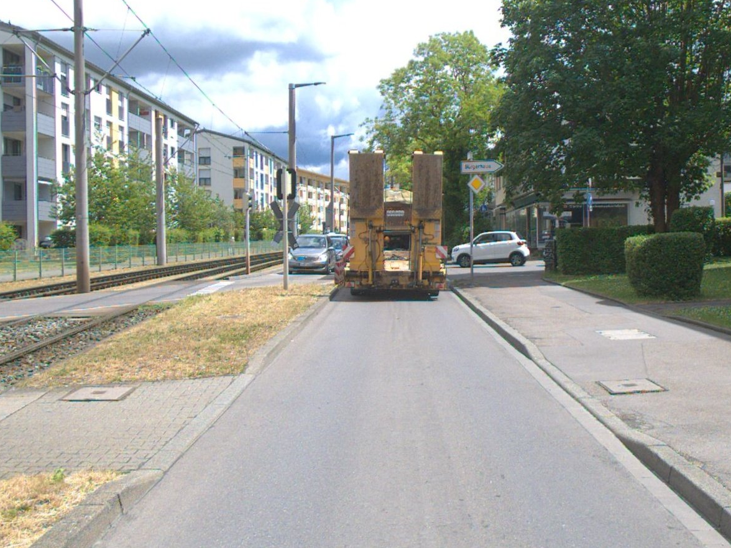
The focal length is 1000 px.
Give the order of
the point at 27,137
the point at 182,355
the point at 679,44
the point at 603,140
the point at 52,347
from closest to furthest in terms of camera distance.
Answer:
the point at 182,355
the point at 52,347
the point at 603,140
the point at 679,44
the point at 27,137

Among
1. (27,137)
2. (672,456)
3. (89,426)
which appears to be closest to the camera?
(672,456)

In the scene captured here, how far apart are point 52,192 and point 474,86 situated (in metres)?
31.7

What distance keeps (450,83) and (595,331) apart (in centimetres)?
4073

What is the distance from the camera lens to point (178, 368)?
11.2m

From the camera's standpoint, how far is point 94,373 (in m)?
10.8

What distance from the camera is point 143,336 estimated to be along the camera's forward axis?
49.0ft

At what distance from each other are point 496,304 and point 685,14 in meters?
13.4

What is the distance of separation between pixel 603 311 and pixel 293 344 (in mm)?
6473

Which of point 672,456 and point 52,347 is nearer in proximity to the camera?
point 672,456

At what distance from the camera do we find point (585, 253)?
31.3 m

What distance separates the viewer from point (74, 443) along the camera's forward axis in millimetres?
7480

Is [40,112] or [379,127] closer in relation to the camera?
[379,127]

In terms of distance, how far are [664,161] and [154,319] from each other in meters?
19.8

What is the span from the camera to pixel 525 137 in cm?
3096

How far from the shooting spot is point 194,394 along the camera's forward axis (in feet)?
32.1

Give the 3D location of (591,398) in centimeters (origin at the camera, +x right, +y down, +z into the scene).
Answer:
(213, 112, 943)

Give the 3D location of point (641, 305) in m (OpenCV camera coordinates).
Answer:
(5.26, 0.59, 18.92)

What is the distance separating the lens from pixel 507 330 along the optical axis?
15.9 meters

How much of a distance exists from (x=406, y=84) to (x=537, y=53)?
28380mm

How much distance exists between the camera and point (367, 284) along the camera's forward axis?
24.5m

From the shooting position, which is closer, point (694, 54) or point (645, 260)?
point (645, 260)

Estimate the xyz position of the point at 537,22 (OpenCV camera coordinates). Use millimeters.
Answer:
(5310, -7392, 30568)
